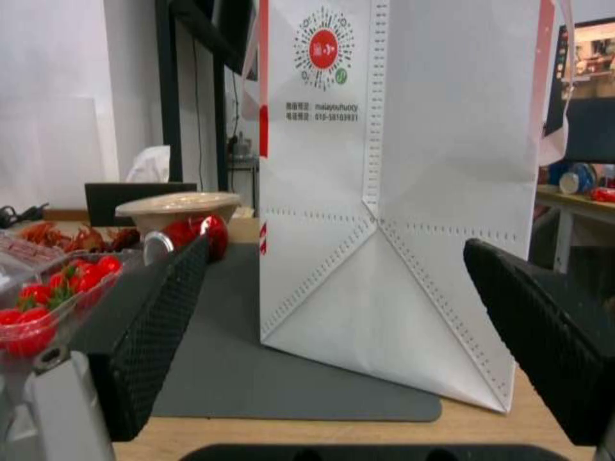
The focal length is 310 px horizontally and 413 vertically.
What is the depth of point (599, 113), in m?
1.016
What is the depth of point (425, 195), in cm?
21.5
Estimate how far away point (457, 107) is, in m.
0.199
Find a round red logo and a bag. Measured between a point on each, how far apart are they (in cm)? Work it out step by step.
Round red logo: pixel (323, 47), depth: about 23.2 cm
Bag: pixel (398, 191), depth: about 22.4 cm
Gap in the image plane: about 9.7 cm
Depth gap = 23.2 - 22.4 = 0.8 cm
Total distance = sqrt(gap in the image plane^2 + depth gap^2) = sqrt(9.7^2 + 0.8^2) = 9.7 cm
